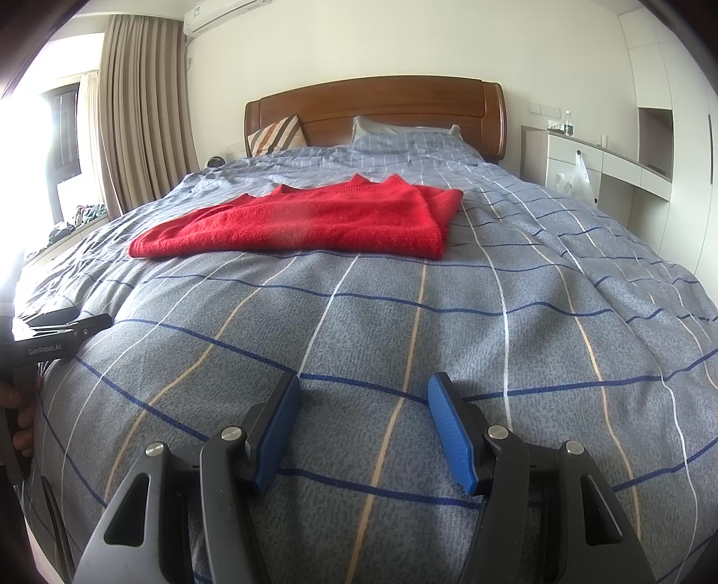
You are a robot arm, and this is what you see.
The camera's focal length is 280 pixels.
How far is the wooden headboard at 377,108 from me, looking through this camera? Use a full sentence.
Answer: The wooden headboard at 377,108 appears at a camera distance of 139.7 centimeters.
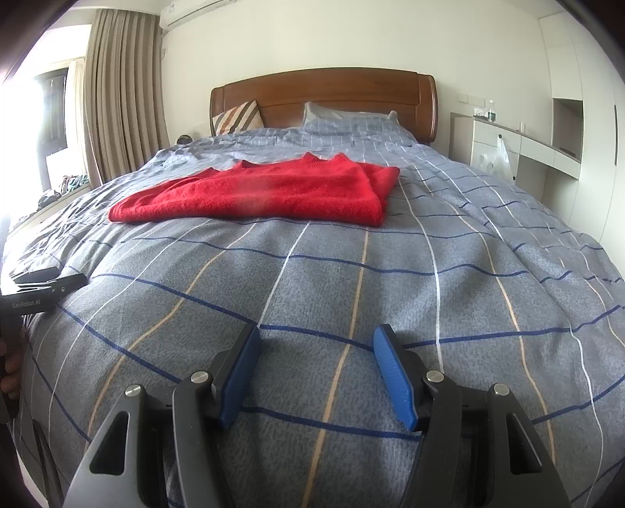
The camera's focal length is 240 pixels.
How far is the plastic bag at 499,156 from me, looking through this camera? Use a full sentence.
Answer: The plastic bag at 499,156 appears at a camera distance of 106.4 centimeters.
